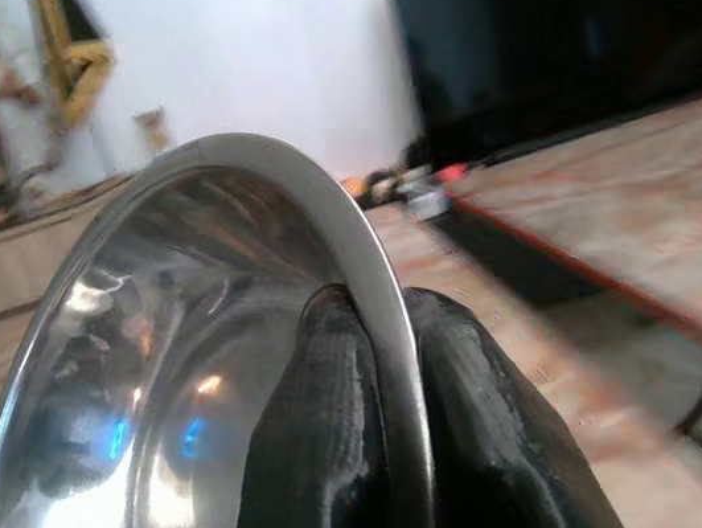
Prompt: If I'm looking through this camera, how far away is pixel column 500, row 213? I need it in mm. Tell me briefly.
Response: Pixel column 500, row 213 appears at a camera distance of 803 millimeters.

Prompt: What distance separates pixel column 665, row 298 from the camera? I need it in mm. Tell me briefly.
Response: Looking through the camera, pixel column 665, row 298 is about 445 millimeters away.

Prompt: What is the distance between the camera and pixel column 348, row 197? I need it in mm. Tell me briefly.
Response: Pixel column 348, row 197 has a depth from the camera of 93 millimeters.

Prompt: Checking: how far is pixel column 167, row 416 from my camera right now? I need it in mm. Tell me briefly.
Response: Pixel column 167, row 416 has a depth from the camera of 169 millimeters.

